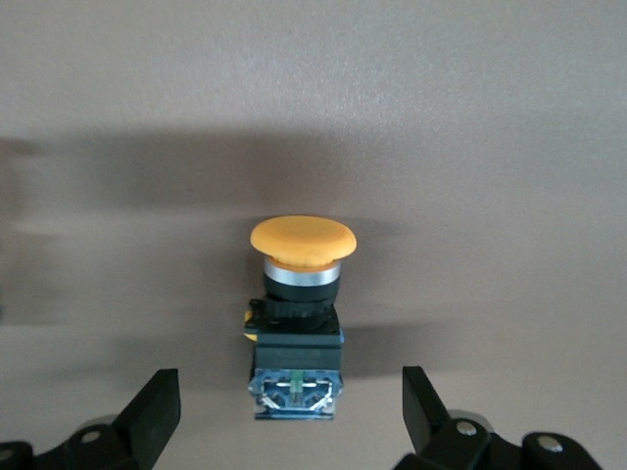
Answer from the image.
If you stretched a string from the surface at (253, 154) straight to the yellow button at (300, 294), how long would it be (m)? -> They're about 0.059 metres apart.
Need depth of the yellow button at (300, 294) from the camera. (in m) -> Around 0.143 metres.
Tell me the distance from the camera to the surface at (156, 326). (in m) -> It's about 0.168 metres away.
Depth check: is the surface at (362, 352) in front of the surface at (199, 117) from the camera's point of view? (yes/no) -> no
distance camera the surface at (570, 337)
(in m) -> Around 0.190 metres.
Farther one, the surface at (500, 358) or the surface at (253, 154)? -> The surface at (500, 358) lies farther out.
